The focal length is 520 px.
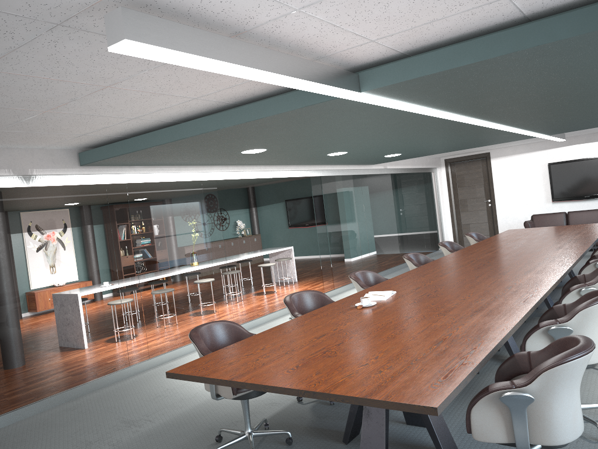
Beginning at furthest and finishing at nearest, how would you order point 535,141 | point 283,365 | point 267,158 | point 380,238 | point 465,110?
point 535,141 > point 380,238 > point 267,158 > point 465,110 > point 283,365

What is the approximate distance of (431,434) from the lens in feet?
8.99

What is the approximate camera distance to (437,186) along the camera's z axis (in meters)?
12.0

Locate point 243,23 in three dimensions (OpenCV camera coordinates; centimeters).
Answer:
(-23, -82, 211)

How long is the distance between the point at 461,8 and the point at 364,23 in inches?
16.6

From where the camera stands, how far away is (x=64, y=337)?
14.9 ft

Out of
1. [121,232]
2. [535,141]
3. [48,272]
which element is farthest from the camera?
[535,141]

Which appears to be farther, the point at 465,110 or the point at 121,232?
the point at 121,232

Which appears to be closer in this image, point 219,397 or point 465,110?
point 219,397

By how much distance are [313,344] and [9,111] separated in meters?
2.23

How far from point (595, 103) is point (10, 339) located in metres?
5.43

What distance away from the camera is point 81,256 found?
4725 millimetres

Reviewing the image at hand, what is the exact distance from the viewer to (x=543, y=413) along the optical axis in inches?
77.7

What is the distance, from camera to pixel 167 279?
5500 millimetres

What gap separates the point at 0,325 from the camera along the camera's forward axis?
4.12 metres

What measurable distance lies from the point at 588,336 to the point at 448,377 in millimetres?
1244

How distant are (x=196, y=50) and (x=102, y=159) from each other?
9.28 feet

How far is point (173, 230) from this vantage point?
561cm

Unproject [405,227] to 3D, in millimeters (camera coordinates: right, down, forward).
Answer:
(2153, 53, 10461)

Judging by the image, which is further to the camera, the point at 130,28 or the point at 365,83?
the point at 365,83

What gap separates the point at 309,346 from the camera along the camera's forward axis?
266 cm

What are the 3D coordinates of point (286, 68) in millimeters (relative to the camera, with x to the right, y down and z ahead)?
(-58, -724, 2400)

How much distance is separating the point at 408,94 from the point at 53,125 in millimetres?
2407
